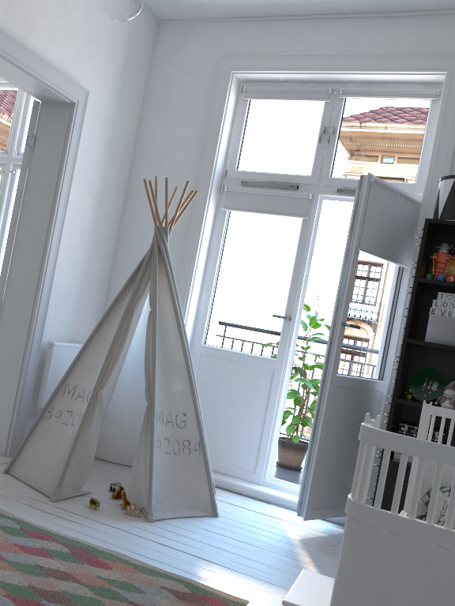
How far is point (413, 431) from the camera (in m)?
3.531
